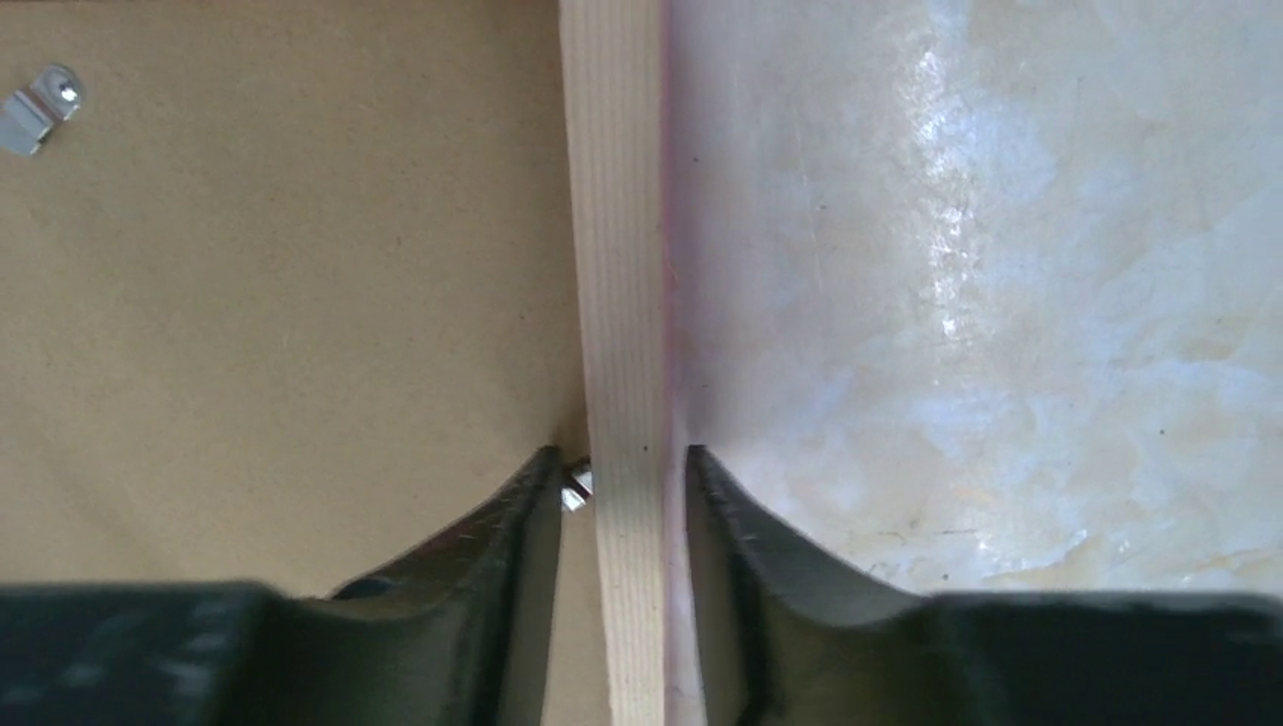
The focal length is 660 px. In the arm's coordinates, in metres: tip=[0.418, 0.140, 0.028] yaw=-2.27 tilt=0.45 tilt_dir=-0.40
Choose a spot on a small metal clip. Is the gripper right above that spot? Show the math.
Small metal clip: pixel (41, 105)
Going straight down, the gripper lands at: (624, 457)
Offset right in the image ≈ -0.121 m
Offset up in the image ≈ 0.072 m
Image right, in the arm's axes = (cos(yaw), sin(yaw)) = (cos(-2.27), sin(-2.27)) = (-0.644, -0.765)
Image up, in the arm's axes = (-sin(yaw), cos(yaw)) = (0.765, -0.644)
Move = offset right × image right + offset up × image up = -0.121 × (-0.644, -0.765) + 0.072 × (0.765, -0.644) = (0.133, 0.046) m
Goal = tip + move = (0.418, 0.140) + (0.133, 0.046) = (0.551, 0.186) m
Distance to move = √(0.133² + 0.046²) = 0.141 m
Lined up (within 0.02 m)? 0.141 ≥ 0.02, so no
